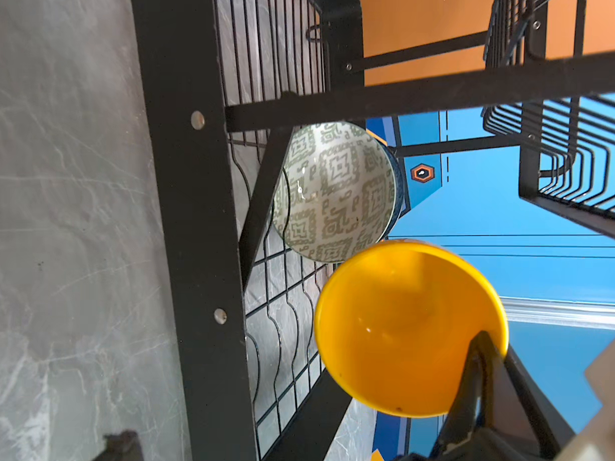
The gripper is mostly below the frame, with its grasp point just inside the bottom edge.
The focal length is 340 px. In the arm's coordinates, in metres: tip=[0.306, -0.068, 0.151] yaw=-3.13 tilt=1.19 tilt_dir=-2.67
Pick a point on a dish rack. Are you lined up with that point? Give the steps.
Dish rack: at (285, 35)
Where the gripper would land if lowered straight down: (15, 375)
Error right in the picture ≈ 0.226 m
Error up in the picture ≈ 0.252 m
Picture right, in the arm's axes = (cos(yaw), sin(yaw)) = (cos(-3.13), sin(-3.13)) = (-1.000, -0.012)
Picture up, in the arm's axes = (-sin(yaw), cos(yaw)) = (0.012, -1.000)
Move = error right × picture right + error up × picture up = 0.226 × (-1.000, -0.012) + 0.252 × (0.012, -1.000) = (-0.223, -0.255) m
Target = tip + move = (0.306, -0.068) + (-0.223, -0.255) = (0.083, -0.323) m
Length of the move = √((-0.223)² + (-0.255)²) = 0.339 m
Lined up (within 0.02 m)? 0.339 ≥ 0.02, so no
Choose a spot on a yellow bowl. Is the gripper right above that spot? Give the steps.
Yellow bowl: at (405, 304)
Where the gripper would land if lowered straight down: (15, 375)
Error right in the picture ≈ 0.159 m
Error up in the picture ≈ 0.015 m
Picture right, in the arm's axes = (cos(yaw), sin(yaw)) = (cos(-3.13), sin(-3.13)) = (-1.000, -0.012)
Picture up, in the arm's axes = (-sin(yaw), cos(yaw)) = (0.012, -1.000)
Move = error right × picture right + error up × picture up = 0.159 × (-1.000, -0.012) + 0.015 × (0.012, -1.000) = (-0.159, -0.017) m
Target = tip + move = (0.306, -0.068) + (-0.159, -0.017) = (0.147, -0.085) m
Length of the move = √((-0.159)² + (-0.017)²) = 0.160 m
Lined up (within 0.02 m)? 0.160 ≥ 0.02, so no
